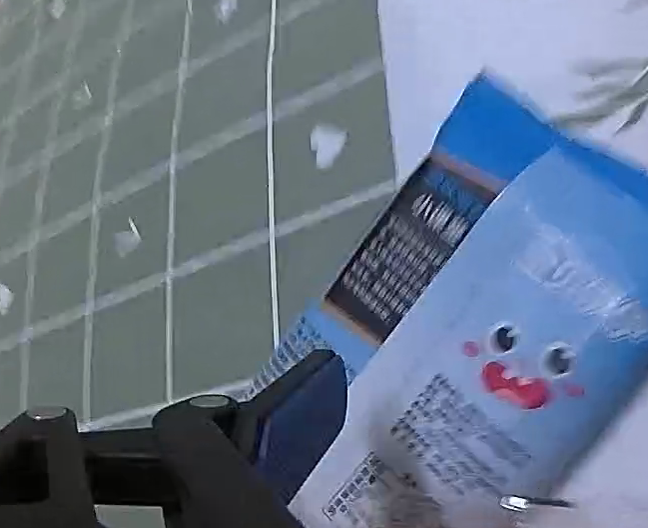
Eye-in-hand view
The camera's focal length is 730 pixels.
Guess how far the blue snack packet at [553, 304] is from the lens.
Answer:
About 17.2 cm.
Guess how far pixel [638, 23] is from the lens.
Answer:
About 19.1 cm.
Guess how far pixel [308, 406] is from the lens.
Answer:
About 12.1 cm.
